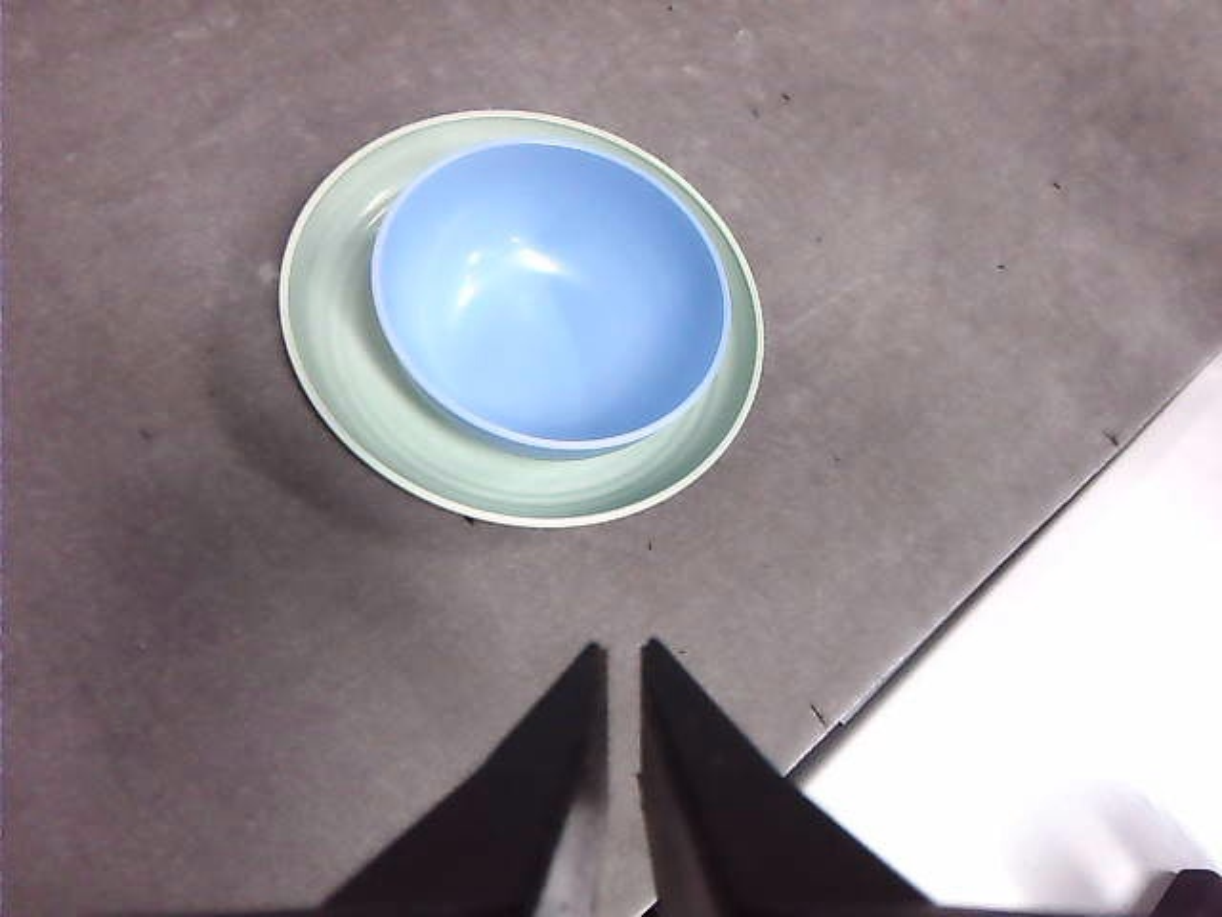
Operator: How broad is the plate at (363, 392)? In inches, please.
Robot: 8.0 in wide.
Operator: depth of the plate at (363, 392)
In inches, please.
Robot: Roughly 13.7 in from the viewpoint.
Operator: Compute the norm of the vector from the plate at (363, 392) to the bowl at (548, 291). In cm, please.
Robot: I'd say 9.4 cm.
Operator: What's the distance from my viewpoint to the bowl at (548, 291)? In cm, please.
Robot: Around 38.8 cm.
